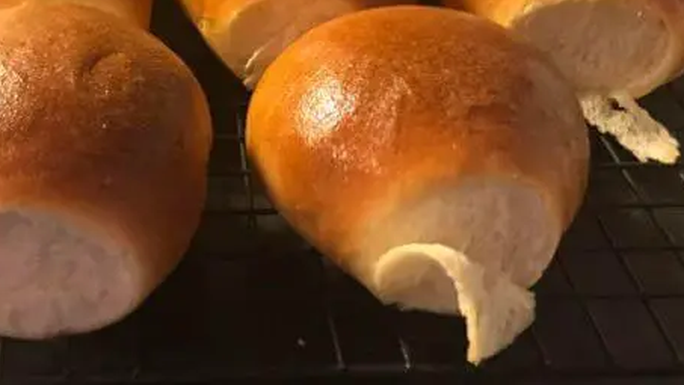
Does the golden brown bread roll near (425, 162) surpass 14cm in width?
Nope

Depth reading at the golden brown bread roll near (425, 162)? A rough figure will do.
Approx. 37cm

